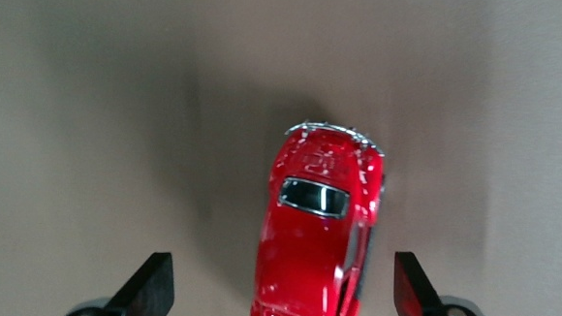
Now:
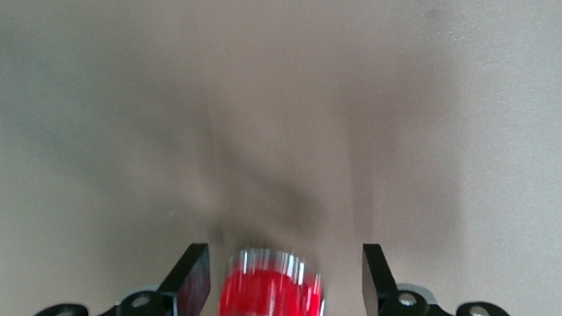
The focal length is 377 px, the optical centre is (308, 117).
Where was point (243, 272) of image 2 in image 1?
moved
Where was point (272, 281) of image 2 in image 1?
moved
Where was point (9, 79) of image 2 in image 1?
out of view
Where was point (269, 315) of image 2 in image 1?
moved
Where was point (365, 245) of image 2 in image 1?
on the gripper
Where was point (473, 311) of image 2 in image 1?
on the gripper
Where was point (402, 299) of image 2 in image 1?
on the gripper
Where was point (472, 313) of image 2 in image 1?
on the gripper
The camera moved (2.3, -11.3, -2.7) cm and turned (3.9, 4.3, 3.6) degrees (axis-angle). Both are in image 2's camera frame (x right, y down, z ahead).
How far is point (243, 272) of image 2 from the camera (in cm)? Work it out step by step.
Same point in image 1: it moved, so can't triangulate
Depth by eye ~ 17.0 cm
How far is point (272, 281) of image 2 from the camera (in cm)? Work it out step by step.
Same point in image 1: it moved, so can't triangulate
Depth by eye ~ 16.3 cm
